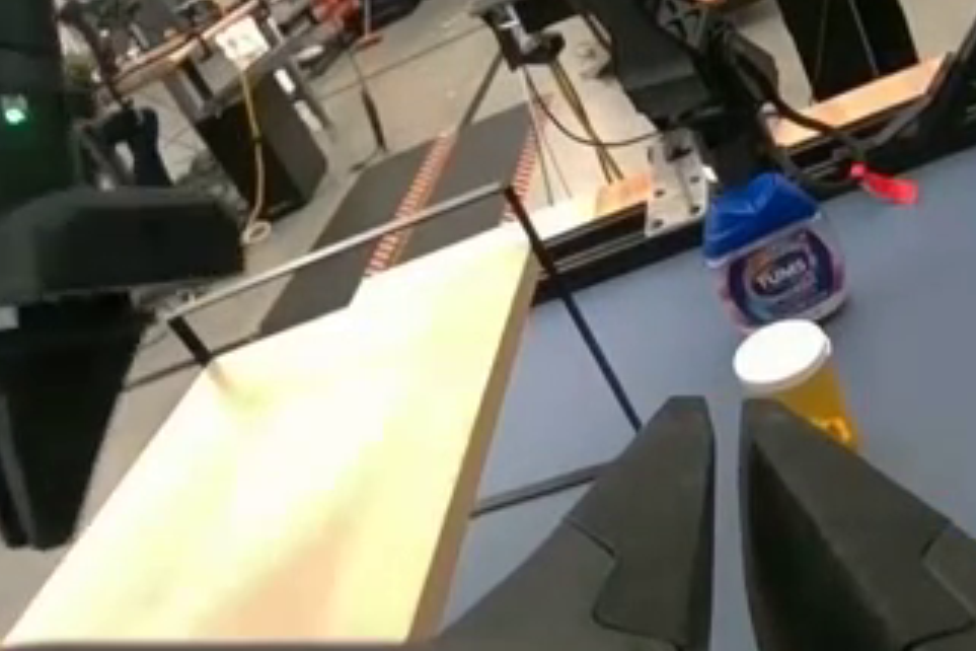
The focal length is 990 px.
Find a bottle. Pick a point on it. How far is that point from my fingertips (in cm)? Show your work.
Where the fingertips would meet: at (726, 440), depth ~ 11.0 cm
Bottle: at (770, 247), depth ~ 55.8 cm
Ahead = object depth - fingertip depth = 55.8 - 11.0 = 44.8 cm
Right of the fingertips ~ 6.6 cm
Down from the fingertips ~ -3.1 cm
Straight-line distance = sqrt(ahead**2 + right**2 + down**2) = sqrt(44.8**2 + 6.6**2 + (-3.1)**2) = 45.4 cm
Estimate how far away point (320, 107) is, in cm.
450.4
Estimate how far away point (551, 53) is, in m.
1.235
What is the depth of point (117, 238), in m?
0.262
